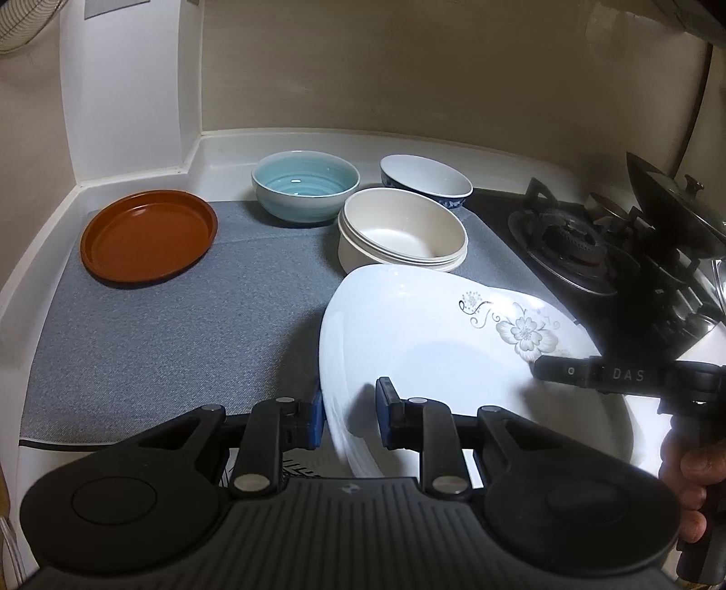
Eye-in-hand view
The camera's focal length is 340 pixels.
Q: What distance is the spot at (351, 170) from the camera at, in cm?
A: Approximately 37.9 cm.
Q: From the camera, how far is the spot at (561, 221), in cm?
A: Approximately 38.3 cm.
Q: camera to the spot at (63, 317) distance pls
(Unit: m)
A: Approximately 0.205 m.
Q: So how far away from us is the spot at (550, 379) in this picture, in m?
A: Approximately 0.198 m.
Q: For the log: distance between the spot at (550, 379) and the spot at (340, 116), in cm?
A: Approximately 47.6 cm.
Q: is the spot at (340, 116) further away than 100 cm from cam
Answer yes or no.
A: No.
